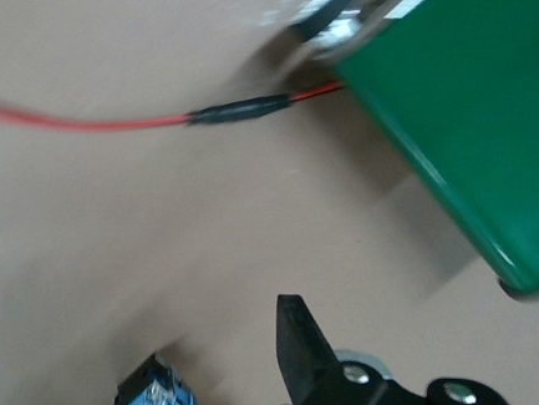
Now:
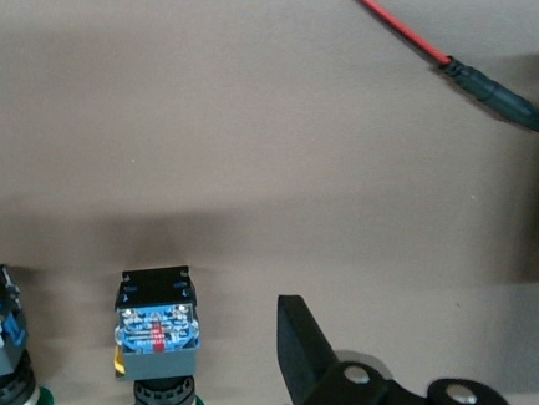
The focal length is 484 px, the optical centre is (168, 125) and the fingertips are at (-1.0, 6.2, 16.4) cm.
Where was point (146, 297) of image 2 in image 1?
[128, 397]
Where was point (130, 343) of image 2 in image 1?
out of view
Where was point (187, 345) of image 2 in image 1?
out of view
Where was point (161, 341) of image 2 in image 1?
out of view
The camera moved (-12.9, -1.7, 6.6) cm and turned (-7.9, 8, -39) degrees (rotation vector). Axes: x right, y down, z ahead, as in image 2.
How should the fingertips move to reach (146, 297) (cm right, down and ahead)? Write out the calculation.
Match in image 1: (128, 397)
Lens distortion: small
Without the rotation = (128, 397) rotated by (7.9, -8, 39) degrees = (-73, 225)
Disparity in x = -73 - 146 = -219 px
Pixels from centre = -73 - 168 = -241 px
Depth = (focal length × move right - pixels from centre × move ahead) / disparity = (484 × (-12.9) - (-241) × 6.6) / (-219) = (-6243.6 - (-1590.6)) / (-219) = -4653 / (-219) = 21.2 cm
Right of the camera = (x - centre x) × depth / focal length = (146 - 168) × 21.2 / 484 = -1.0 cm
Down from the camera = (y - centre y) × depth / focal length = (297 - 125) × 21.2 / 484 = 7.5 cm
Offset = (right, down, depth) - fingertips = (-1.0, 7.5, 21.2) - (-1.0, 6.2, 16.4) = (0.0, 1.3, 4.8) cm
If I closed now, would that point be between the fingertips? no
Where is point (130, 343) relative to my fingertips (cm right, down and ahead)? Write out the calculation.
Match in image 1: out of view, so can't triangulate
Depth ≈ 21.0 cm
Right of the camera = (x - centre x) × depth / focal length = (130 - 168) × 21.0 / 484 = -1.6 cm
Down from the camera = (y - centre y) × depth / focal length = (343 - 125) × 21.0 / 484 = 9.5 cm
Offset = (right, down, depth) - fingertips = (-1.6, 9.5, 21.0) - (-1.0, 6.2, 16.4) = (-0.6, 3.3, 4.6) cm
If I closed now, would that point be between the fingertips? no
